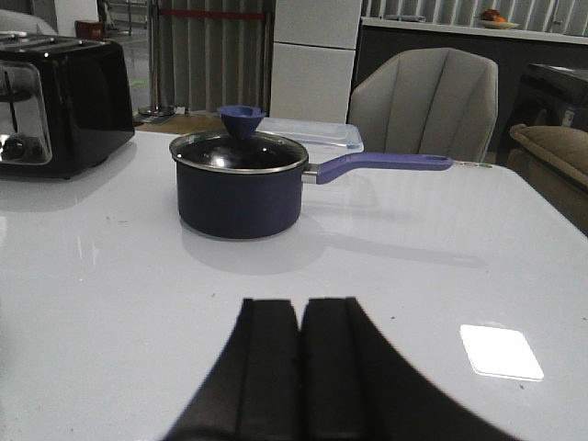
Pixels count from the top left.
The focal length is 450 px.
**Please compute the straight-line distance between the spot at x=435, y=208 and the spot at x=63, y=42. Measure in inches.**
24.7

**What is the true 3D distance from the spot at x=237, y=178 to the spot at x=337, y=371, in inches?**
16.6

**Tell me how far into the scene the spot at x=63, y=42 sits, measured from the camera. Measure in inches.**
28.1

